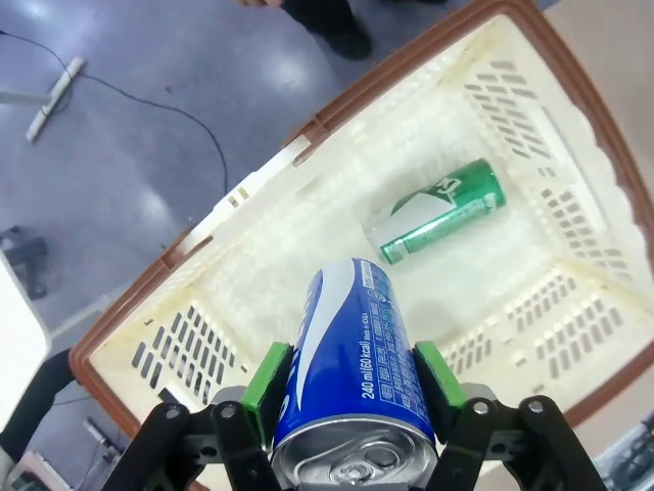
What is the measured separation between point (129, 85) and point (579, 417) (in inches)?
63.63

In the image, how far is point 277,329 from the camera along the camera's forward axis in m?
0.420

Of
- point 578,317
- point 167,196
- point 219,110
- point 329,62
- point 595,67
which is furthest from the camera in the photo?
point 167,196

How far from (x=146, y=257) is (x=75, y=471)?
191.0cm

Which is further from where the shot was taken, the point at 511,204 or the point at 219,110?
the point at 219,110

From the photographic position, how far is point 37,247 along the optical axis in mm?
1476

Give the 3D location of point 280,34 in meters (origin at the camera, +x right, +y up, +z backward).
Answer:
(-0.157, 0.759, -1.133)

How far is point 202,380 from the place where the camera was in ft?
1.107

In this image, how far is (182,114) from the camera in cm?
124.2

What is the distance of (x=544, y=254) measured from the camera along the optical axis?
362 mm

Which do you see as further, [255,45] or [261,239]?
[255,45]

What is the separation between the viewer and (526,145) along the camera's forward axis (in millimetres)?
262

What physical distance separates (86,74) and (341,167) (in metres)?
1.528

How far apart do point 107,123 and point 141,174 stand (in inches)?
11.24

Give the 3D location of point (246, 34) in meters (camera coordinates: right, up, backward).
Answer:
(-0.281, 0.777, -1.145)

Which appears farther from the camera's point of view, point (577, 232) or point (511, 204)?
point (511, 204)

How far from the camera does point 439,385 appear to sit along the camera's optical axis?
109 millimetres

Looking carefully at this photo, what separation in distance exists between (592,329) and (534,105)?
181mm

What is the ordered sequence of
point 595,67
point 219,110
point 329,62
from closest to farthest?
point 595,67 < point 329,62 < point 219,110

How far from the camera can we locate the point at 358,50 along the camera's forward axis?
1.116 metres

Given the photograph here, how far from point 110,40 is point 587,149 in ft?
5.535

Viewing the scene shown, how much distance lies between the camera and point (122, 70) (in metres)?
1.221

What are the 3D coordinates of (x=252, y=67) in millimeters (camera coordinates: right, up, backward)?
(-255, 649, -1173)
